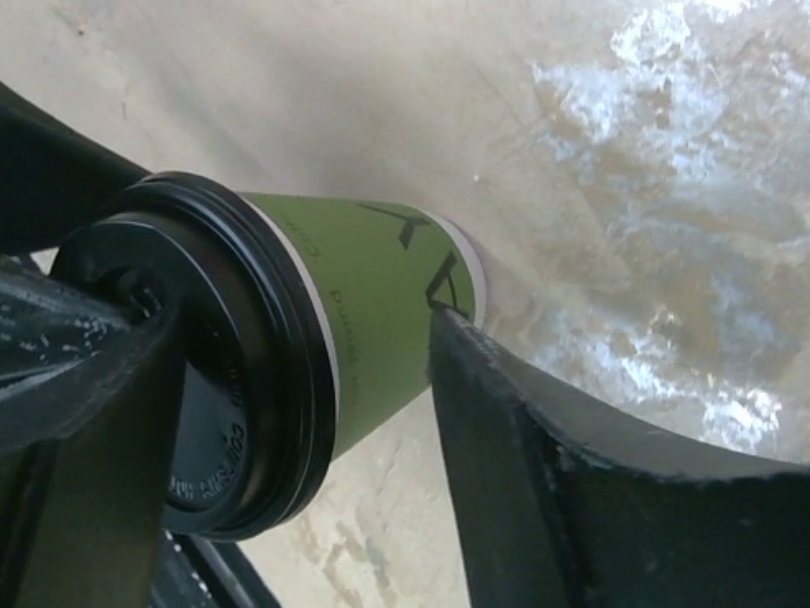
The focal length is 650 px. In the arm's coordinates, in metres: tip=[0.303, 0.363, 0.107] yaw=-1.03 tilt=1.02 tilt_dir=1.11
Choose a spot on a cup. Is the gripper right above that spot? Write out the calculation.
Cup: at (393, 285)
Going straight down, the gripper lands at: (309, 322)
Gap right in the picture ≈ -0.002 m
Gap up in the picture ≈ 0.005 m
Picture right, in the arm's axes = (cos(yaw), sin(yaw)) = (cos(-1.03), sin(-1.03)) = (0.515, -0.857)
Picture up, in the arm's axes = (-sin(yaw), cos(yaw)) = (0.857, 0.515)
Move = gap right × picture right + gap up × picture up = -0.002 × (0.515, -0.857) + 0.005 × (0.857, 0.515) = (0.003, 0.004) m
New position = tip + move = (0.303, 0.363) + (0.003, 0.004) = (0.306, 0.367) m
Length of the move = √(0.003² + 0.004²) = 0.005 m
Lined up (within 0.02 m)? 0.005 < 0.02, so yes
